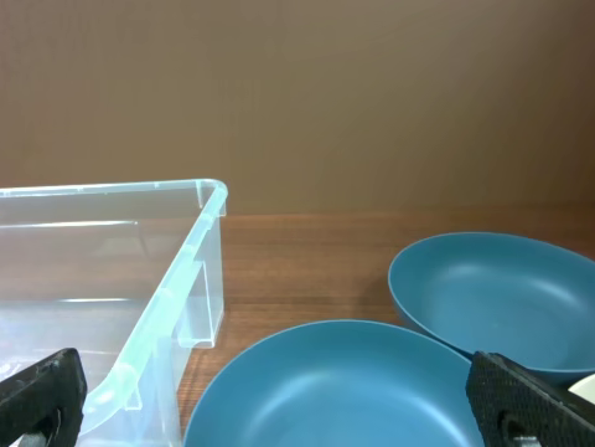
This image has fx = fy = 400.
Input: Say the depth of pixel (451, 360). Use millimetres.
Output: Roughly 285 mm
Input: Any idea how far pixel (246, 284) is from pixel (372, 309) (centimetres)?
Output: Roughly 14.3 cm
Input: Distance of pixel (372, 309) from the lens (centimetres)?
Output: Roughly 40.4 cm
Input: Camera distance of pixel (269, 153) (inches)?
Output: Roughly 23.1 in
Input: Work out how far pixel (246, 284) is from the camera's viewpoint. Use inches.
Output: Roughly 17.9 in
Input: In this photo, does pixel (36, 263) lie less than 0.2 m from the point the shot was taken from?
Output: No
